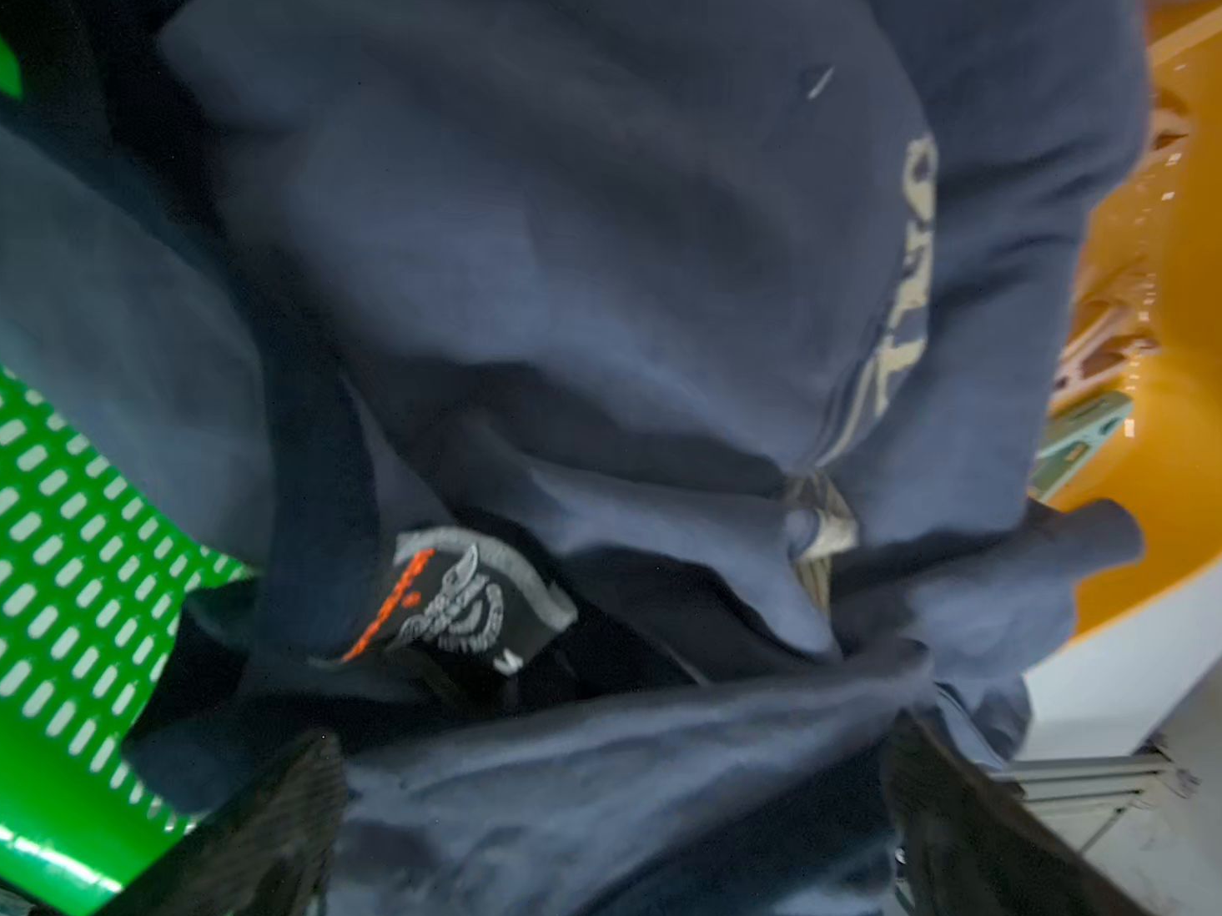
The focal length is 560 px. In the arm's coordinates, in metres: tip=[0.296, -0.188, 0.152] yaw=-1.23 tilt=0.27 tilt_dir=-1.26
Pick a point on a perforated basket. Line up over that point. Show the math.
Perforated basket: pixel (7, 572)
Where the gripper would land: (572, 587)
Offset right in the picture: about -0.125 m
Offset up in the picture: about 0.005 m
Picture right, in the arm's axes = (cos(yaw), sin(yaw)) = (cos(-1.23), sin(-1.23)) = (0.334, -0.942)
Picture up, in the arm's axes = (-sin(yaw), cos(yaw)) = (0.942, 0.334)
Move = offset right * picture right + offset up * picture up = -0.125 * (0.334, -0.942) + 0.005 * (0.942, 0.334) = (-0.037, 0.119) m
New position = tip + move = (0.296, -0.188) + (-0.037, 0.119) = (0.259, -0.069) m
Length of the move = sqrt((-0.037)^2 + 0.119^2) = 0.125 m
Lined up before moving (within 0.02 m)? 0.125 >= 0.02, so no
